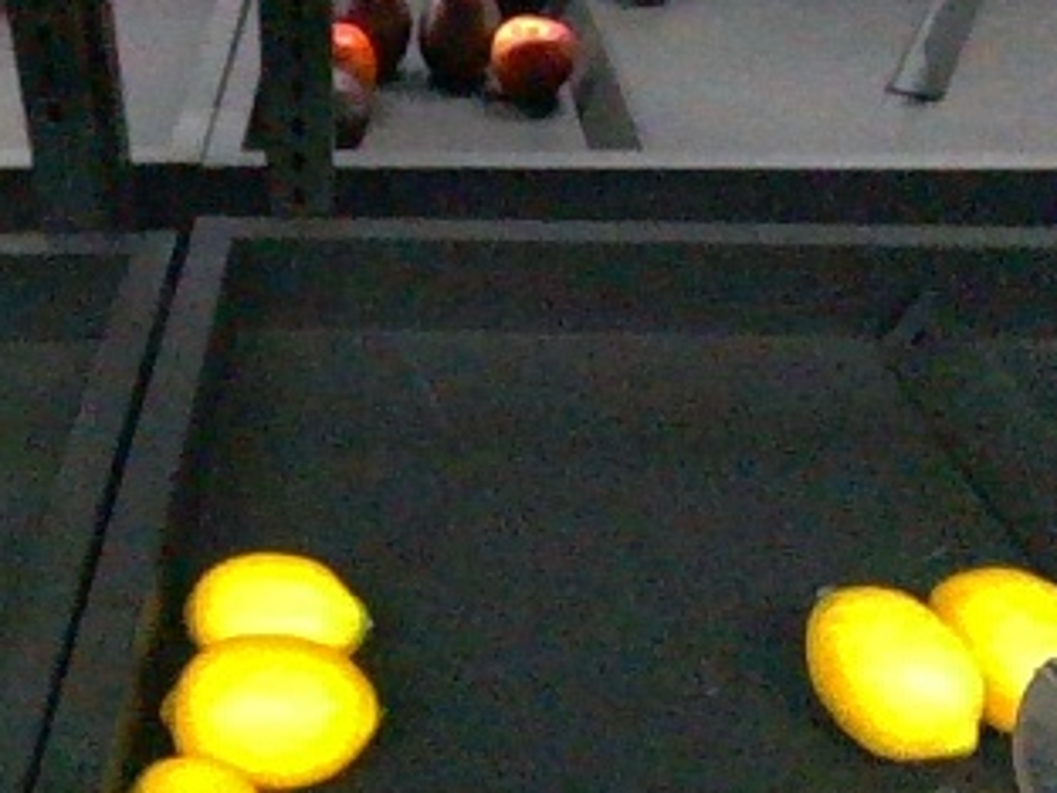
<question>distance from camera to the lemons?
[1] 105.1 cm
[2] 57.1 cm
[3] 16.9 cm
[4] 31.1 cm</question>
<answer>[2] 57.1 cm</answer>
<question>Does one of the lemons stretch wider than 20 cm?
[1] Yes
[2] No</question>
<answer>[2] No</answer>
